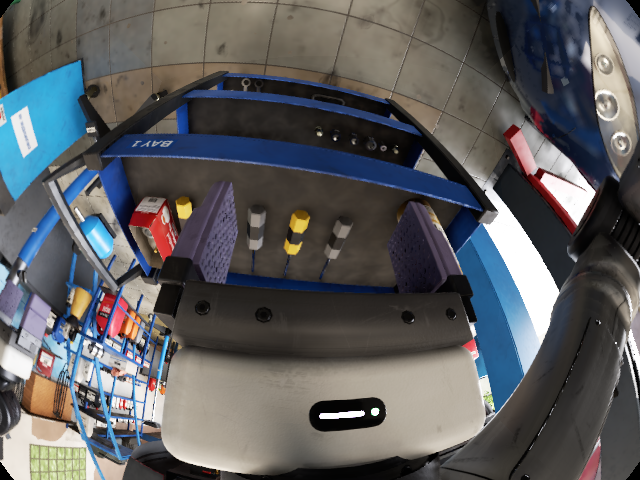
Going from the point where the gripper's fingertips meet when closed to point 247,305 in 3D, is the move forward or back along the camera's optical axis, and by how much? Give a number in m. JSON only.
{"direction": "back", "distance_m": 0.069}

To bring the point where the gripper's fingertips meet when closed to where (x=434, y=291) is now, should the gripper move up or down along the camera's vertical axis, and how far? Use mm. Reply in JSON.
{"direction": "down", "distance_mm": 37}

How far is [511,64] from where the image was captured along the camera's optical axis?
0.483 m

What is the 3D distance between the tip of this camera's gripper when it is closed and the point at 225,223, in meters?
0.051

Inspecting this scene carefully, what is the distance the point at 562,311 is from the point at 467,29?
4.224ft

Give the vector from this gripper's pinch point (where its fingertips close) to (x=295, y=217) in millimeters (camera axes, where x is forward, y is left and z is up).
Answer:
(285, 43, 27)

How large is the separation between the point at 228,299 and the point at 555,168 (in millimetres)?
2275

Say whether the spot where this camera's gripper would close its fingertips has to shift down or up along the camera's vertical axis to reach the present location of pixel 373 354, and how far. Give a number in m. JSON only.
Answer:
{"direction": "down", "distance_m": 0.045}

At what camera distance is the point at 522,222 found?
105.6cm

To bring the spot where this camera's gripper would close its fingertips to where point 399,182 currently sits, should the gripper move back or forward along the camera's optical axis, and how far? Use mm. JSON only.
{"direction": "forward", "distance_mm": 197}

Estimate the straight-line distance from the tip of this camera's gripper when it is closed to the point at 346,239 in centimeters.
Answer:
37.0

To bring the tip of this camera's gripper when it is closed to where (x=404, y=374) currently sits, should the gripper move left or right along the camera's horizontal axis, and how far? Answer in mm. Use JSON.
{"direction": "right", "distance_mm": 23}

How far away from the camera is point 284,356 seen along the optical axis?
0.056m

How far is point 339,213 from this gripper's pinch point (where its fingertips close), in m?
0.315

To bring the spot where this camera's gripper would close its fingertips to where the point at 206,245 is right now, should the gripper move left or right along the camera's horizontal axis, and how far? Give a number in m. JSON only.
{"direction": "left", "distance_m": 0.043}

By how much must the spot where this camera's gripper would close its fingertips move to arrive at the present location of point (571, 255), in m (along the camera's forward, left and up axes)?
(0.006, -0.252, -0.029)

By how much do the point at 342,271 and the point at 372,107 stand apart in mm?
716

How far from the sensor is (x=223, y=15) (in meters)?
0.610

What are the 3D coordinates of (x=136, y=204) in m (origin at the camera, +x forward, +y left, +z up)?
(0.393, 0.395, 0.076)

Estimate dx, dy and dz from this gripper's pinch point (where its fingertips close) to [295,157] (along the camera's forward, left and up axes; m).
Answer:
(0.179, 0.034, 0.101)
